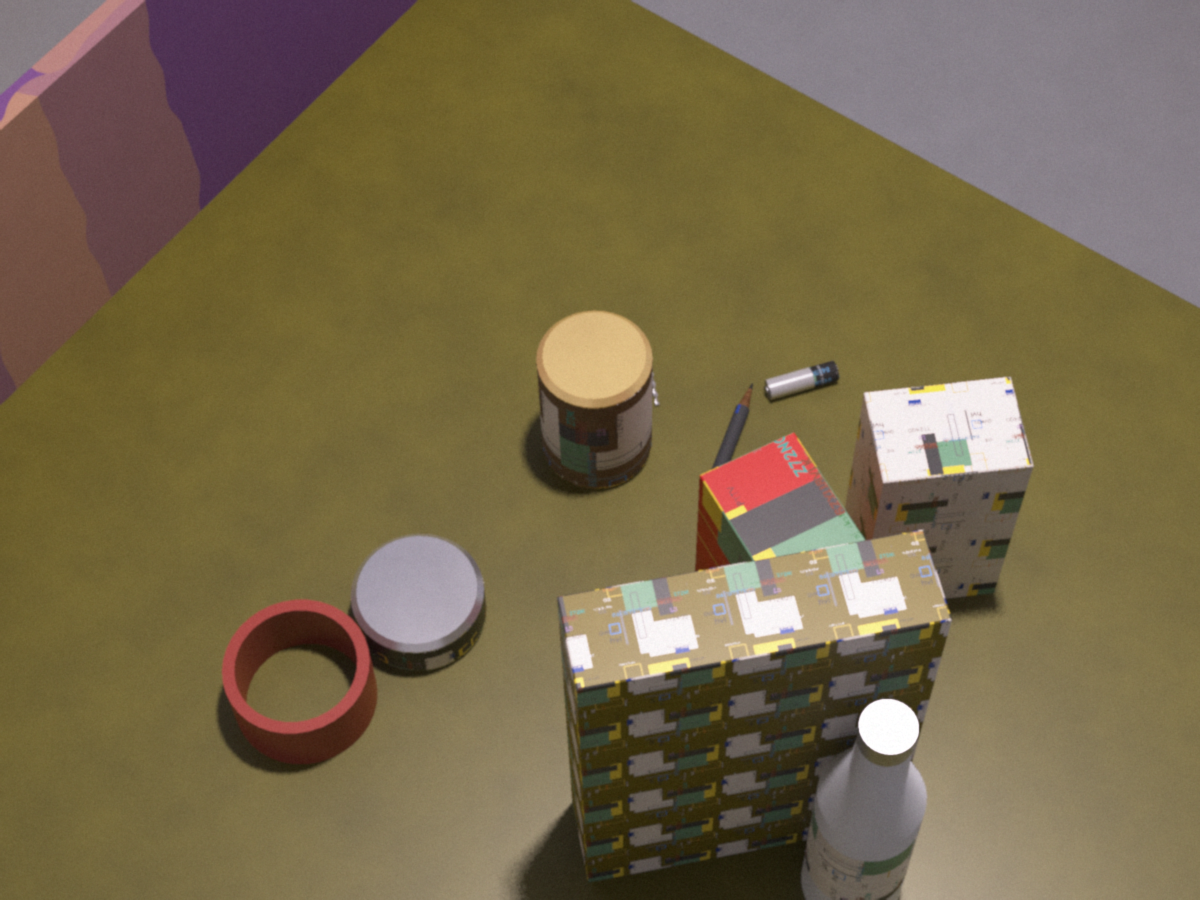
Tell me the distance between the camera and the pen at (734,430). In meters, please. Roughly is fine. Digits only.
Answer:
1.5
Tell me the distance between the camera and the point at (741,549). In meters, please. Roughly is fine. Digits only.
Answer:
1.2
Tell me the distance between the camera and the point at (275,369). In meters, please. Roughly is fine. Digits only.
Answer:
1.5
Tell me the distance between the camera and the point at (933,779). In meters, please. Roughly is fine. Digits only.
Answer:
1.3
Tell me the distance between the camera and the can at (419,601). In meters, please. Roughly is fine. Digits only.
Answer:
1.4
Tell me the distance between the camera and the point at (759,619). In meters, please. Roughly is fine. Digits only.
Answer:
1.1
What depth does the camera see the point at (114,178) at? In meters, please. Roughly is fine. Digits only.
Answer:
1.5
Tell me the distance between the camera and the point at (437,540). In meters, please. Roughly is fine. Digits only.
Answer:
1.4
